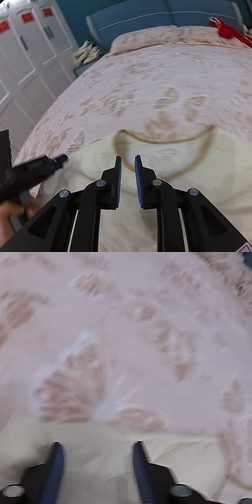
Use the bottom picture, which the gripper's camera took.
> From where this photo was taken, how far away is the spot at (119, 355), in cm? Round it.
23 centimetres.
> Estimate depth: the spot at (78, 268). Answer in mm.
269 millimetres.
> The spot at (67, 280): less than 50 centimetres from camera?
Yep.
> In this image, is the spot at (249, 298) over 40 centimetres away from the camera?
Yep.
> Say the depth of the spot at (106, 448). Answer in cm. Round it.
17 centimetres.
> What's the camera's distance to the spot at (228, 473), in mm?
250 millimetres.
